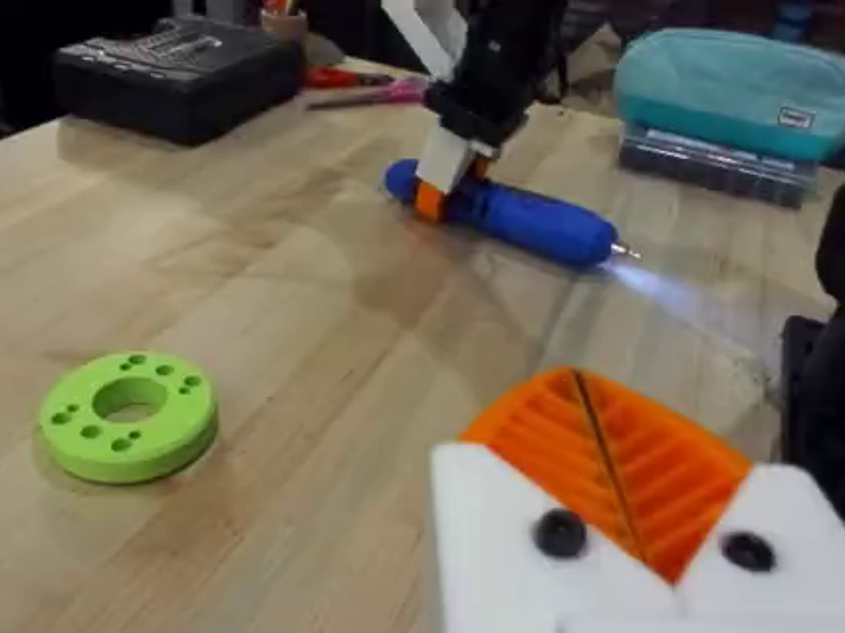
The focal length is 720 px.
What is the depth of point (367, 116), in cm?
82.3
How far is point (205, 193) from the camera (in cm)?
63.0
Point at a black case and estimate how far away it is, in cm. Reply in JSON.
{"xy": [177, 82], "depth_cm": 67.3}
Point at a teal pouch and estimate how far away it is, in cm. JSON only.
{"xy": [750, 92], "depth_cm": 74.8}
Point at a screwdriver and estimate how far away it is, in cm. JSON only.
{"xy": [544, 225], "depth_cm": 58.1}
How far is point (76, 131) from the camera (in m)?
0.71
